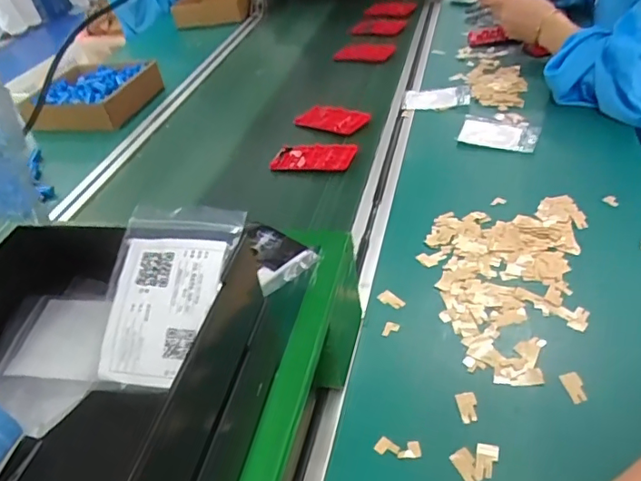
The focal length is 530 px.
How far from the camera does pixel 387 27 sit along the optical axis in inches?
44.34

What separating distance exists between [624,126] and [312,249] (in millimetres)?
542

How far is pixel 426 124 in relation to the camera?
0.81m

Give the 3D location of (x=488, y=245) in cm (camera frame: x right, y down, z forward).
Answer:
(18.1, 0.5, 57.1)

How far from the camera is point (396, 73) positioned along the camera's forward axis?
3.456ft

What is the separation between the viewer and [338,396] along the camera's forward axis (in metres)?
0.46

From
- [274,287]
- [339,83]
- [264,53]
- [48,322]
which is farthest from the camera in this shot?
[264,53]

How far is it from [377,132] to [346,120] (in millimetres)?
59

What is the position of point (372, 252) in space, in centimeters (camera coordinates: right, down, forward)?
(5.7, 1.3, 57.3)

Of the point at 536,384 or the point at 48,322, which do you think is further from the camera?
the point at 536,384

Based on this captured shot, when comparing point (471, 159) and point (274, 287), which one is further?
point (471, 159)

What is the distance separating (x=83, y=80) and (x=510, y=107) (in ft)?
2.60

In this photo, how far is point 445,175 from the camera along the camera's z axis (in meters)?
0.80

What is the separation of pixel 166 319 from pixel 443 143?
1.894ft

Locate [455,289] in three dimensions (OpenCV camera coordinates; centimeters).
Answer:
(13.6, 4.9, 53.2)

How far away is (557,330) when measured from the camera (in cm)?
47.7

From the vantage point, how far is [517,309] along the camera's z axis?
1.647ft

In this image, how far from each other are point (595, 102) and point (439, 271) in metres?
0.39

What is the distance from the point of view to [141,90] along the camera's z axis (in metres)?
0.99

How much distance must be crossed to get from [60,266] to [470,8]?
104.0 centimetres

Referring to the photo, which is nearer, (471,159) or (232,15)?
(471,159)

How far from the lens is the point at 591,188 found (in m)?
0.79

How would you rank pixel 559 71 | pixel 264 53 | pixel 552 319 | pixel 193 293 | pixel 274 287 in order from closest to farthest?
pixel 193 293
pixel 274 287
pixel 552 319
pixel 559 71
pixel 264 53
